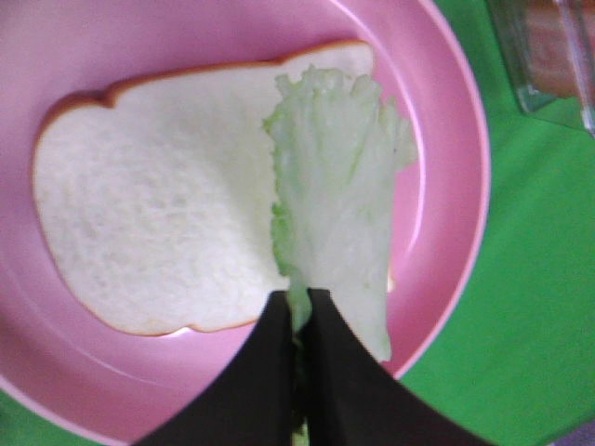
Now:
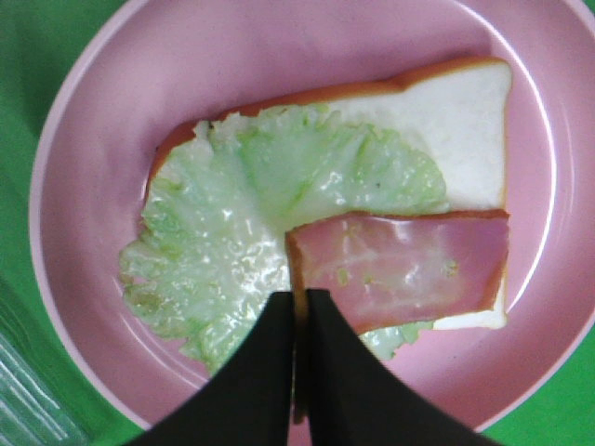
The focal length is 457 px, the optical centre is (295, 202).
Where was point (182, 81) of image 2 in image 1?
[67, 52]
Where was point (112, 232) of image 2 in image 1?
out of view
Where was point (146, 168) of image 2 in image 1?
[31, 141]
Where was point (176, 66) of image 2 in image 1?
[60, 36]
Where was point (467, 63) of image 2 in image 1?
[336, 44]
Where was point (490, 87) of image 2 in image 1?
[356, 65]
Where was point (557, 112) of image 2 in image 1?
[416, 91]
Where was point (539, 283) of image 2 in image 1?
[420, 251]
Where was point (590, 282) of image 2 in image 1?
[460, 243]
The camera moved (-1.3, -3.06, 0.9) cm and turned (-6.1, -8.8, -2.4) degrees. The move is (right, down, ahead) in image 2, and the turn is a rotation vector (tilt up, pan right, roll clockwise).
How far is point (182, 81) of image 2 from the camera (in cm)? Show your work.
In image 1: (67, 52)
Lens distortion: small
Corrected for the turn = (67, 52) rotated by (6.1, 8.8, 2.4) degrees = (149, -1)
Shift in y = -1 - 81 = -82 px
Pixels from centre = -1 - 202 = -203 px
Depth = (focal length · move down - pixels from centre · move ahead) / shift = (457 · (-3.06) - (-203) · 0.9) / (-82) = (-1398.42 - (-182.7)) / (-82) = -1215.72 / (-82) = 14.8 cm
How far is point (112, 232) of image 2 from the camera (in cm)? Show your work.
In image 1: out of view, so can't triangulate
Estimated depth ≈ 16.4 cm
